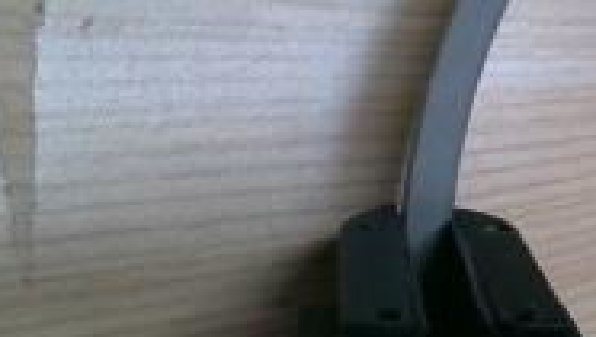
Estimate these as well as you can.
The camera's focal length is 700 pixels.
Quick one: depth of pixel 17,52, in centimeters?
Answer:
Around 10.1 cm.
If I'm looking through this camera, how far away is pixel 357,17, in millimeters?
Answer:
Around 117 mm.
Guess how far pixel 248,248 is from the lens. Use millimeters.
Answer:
Around 107 mm.
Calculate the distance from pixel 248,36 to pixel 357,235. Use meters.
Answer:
Around 0.036 m.
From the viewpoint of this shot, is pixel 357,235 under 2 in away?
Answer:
No.
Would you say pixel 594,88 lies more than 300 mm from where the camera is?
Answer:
No.
